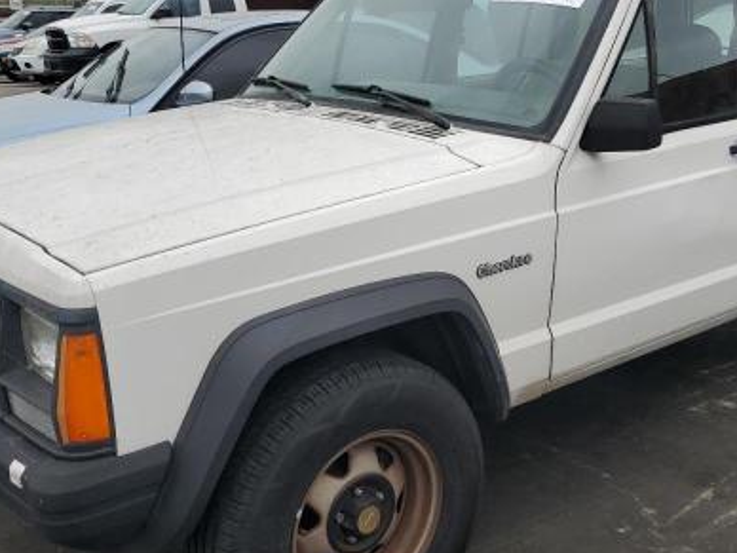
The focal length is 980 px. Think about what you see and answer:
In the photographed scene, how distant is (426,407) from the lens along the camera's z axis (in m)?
2.61

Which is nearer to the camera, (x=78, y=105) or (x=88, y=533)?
(x=88, y=533)

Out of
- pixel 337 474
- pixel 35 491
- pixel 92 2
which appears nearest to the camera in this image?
pixel 35 491

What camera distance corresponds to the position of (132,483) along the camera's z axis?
221cm

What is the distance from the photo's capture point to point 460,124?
3.04 meters

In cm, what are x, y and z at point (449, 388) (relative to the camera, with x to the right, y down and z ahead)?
(22, 31, 268)

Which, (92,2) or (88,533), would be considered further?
(92,2)

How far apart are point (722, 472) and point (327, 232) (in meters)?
2.10

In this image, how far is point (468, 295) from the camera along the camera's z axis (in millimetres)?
2685

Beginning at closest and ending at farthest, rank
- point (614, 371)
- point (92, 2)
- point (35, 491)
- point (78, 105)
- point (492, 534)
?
point (35, 491)
point (492, 534)
point (614, 371)
point (78, 105)
point (92, 2)

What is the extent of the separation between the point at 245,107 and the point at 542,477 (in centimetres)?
179

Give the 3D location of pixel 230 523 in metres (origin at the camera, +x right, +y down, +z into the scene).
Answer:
(-0.33, 0.59, 2.37)

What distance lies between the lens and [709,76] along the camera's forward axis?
3.38 metres

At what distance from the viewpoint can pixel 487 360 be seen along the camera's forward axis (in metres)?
2.77

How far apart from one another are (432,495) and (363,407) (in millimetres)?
468

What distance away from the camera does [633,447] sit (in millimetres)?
3880

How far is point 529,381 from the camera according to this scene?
297cm

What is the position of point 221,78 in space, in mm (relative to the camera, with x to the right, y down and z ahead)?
(-910, -1229, 6139)

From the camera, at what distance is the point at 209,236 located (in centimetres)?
231

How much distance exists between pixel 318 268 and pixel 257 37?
13.7 ft

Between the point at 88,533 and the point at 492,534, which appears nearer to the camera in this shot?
the point at 88,533

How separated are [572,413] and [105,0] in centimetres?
1867

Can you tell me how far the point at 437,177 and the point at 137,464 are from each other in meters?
1.08
